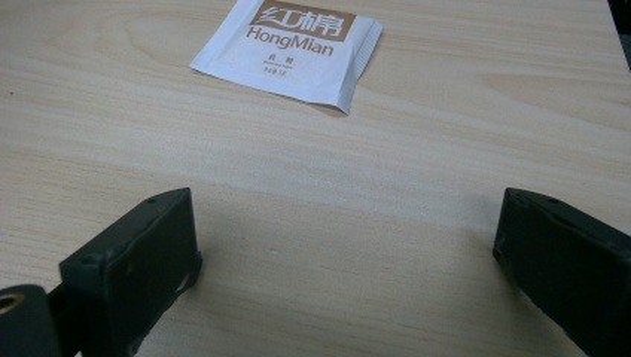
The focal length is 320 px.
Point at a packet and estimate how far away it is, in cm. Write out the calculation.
Pixel: (287, 48)
Edges: (219, 27), (363, 67)
Size in the image = √((363 − 219)² + (67 − 27)²) = 149 px
Real size ≈ 6.6 cm
Depth = focal length × real size / size in the image = 320 × 6.6 / 149 = 14.2 cm
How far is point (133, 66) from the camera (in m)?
0.13
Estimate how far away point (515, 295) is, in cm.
9.2
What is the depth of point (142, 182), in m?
0.11
